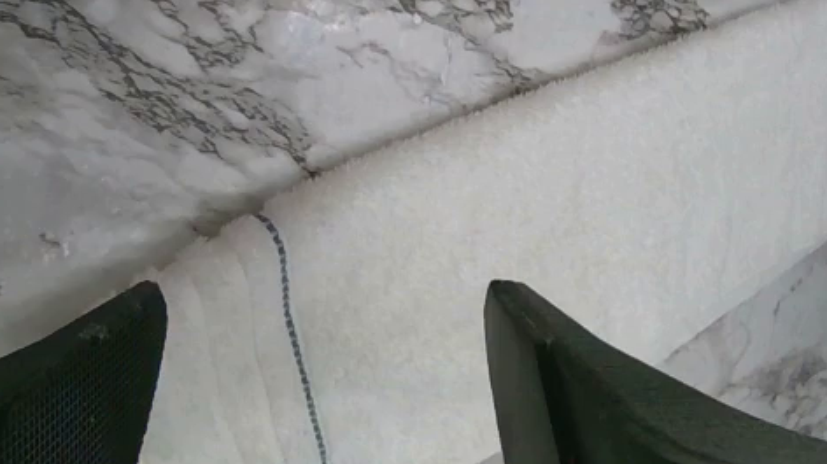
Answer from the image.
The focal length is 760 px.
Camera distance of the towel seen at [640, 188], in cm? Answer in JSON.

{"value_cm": 31.9}

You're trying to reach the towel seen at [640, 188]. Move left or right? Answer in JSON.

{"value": "right"}

